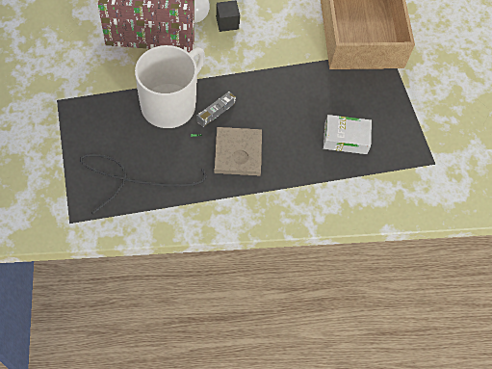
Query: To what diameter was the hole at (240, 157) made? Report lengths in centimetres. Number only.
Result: 2.6
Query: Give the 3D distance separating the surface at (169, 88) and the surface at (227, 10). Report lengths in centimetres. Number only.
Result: 17.8
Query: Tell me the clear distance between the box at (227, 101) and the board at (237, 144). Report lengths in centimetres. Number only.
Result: 2.0
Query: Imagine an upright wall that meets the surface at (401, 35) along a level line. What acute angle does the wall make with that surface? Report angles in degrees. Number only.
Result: 0
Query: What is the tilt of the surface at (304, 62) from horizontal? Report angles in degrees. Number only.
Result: 2
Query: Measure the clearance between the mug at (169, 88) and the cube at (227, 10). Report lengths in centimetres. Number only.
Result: 9.9
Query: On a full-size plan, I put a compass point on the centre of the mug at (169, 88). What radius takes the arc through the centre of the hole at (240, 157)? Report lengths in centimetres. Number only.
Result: 16.0
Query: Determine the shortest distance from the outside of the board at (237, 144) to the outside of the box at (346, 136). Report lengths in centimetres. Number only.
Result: 10.0
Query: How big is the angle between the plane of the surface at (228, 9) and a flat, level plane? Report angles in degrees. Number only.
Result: 0
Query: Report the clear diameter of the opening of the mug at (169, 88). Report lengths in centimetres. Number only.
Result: 9.0
